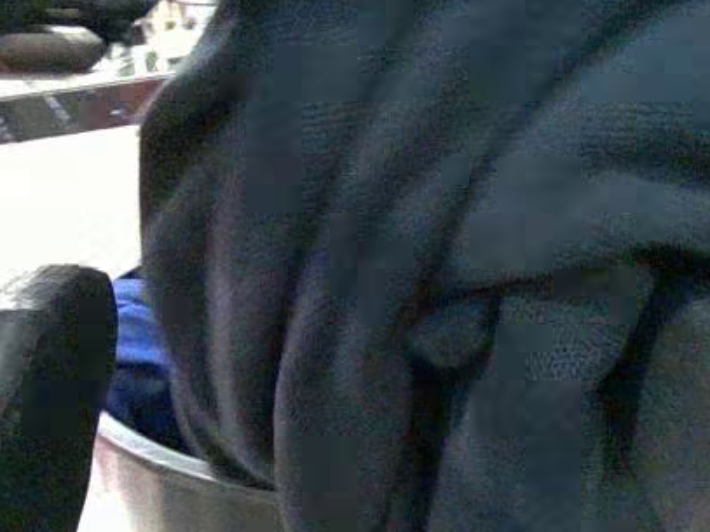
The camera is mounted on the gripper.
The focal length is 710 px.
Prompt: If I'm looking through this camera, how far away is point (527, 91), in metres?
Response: 0.081 metres

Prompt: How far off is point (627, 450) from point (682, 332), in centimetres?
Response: 1.8 centimetres

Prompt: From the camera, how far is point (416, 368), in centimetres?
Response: 10.1 centimetres

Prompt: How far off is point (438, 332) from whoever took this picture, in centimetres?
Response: 9.4 centimetres

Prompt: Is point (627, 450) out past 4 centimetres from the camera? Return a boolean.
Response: true

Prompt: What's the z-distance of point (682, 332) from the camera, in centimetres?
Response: 8.0 centimetres

